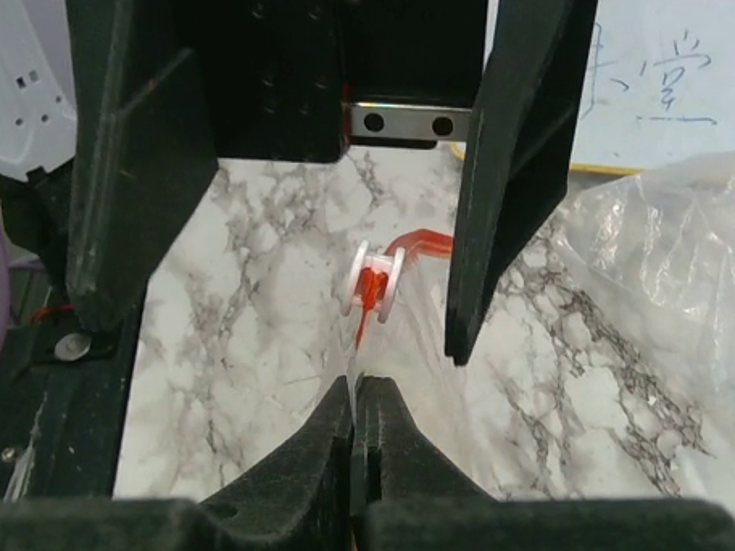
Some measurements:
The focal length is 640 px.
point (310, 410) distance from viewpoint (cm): 48
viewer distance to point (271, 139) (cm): 19
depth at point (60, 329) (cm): 56
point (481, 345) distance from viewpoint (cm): 51
